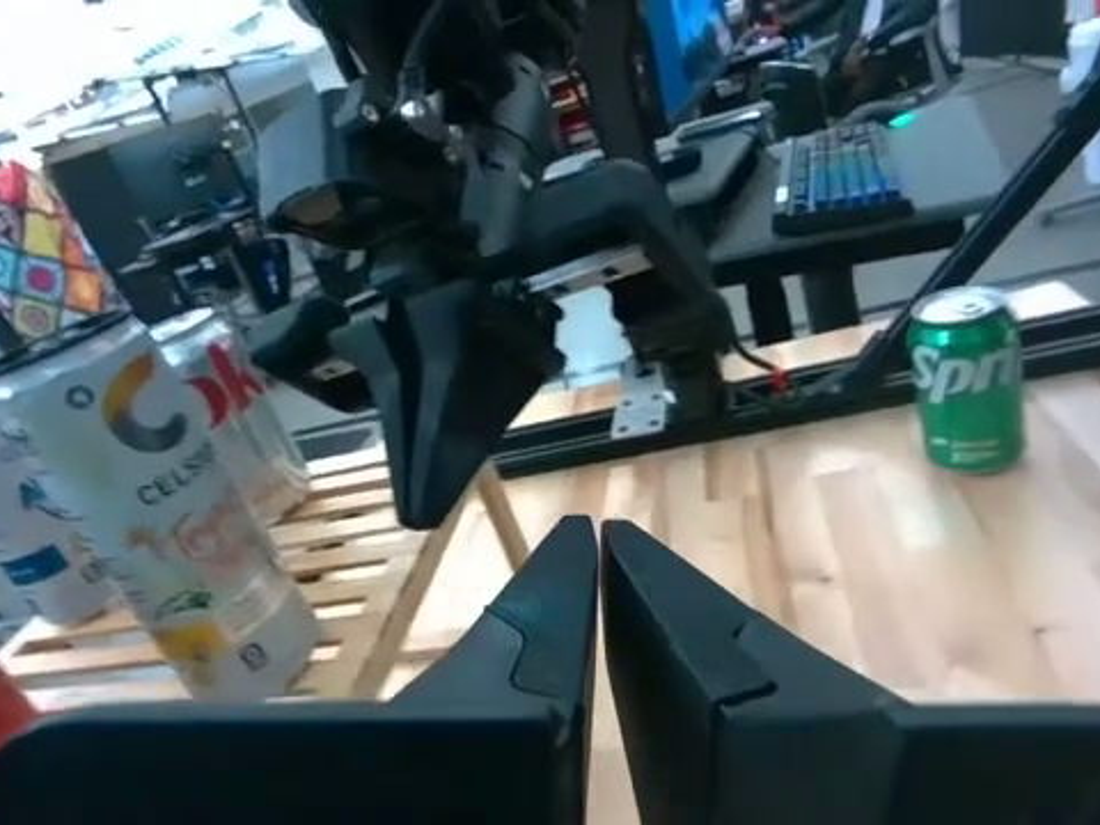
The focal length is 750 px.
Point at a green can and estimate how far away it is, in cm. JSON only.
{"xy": [963, 331], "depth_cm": 48.3}
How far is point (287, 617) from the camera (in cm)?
29.7
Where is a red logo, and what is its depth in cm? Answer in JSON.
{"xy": [230, 388], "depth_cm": 40.2}
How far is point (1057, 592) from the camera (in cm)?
42.3
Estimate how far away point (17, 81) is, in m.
4.406
